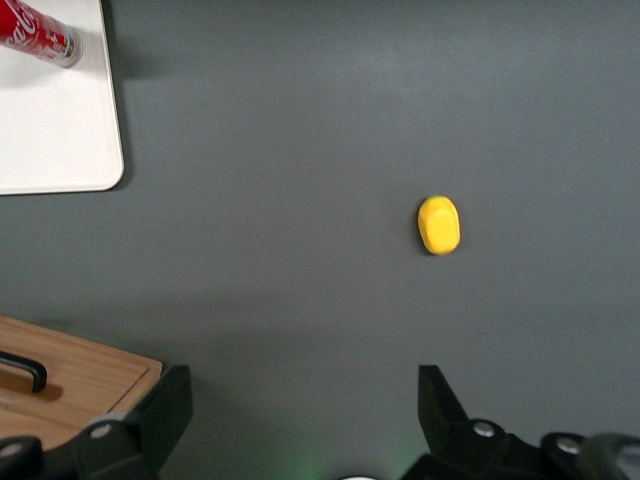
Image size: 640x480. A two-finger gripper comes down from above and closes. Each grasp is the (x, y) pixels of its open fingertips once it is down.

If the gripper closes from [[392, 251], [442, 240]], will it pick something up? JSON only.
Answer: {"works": false, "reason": "finger_hits_object"}

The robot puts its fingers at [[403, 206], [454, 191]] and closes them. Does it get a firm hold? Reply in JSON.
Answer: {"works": false, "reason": "slips"}

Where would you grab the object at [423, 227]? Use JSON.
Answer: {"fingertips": [[410, 228], [460, 218]]}

